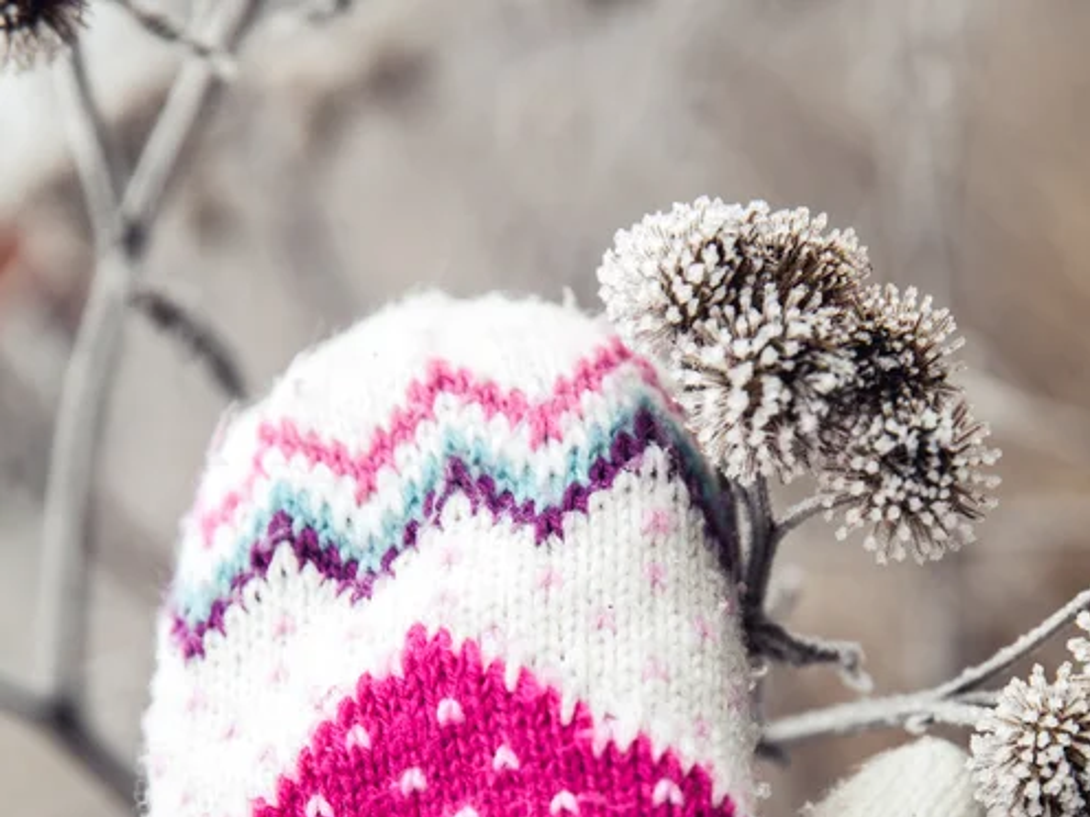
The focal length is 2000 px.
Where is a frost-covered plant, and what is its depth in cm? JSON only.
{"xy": [807, 370], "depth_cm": 27.5}
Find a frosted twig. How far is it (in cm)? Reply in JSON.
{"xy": [75, 477], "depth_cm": 39.6}
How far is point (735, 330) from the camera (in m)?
0.27
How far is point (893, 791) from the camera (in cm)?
32.0
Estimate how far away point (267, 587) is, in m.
0.32
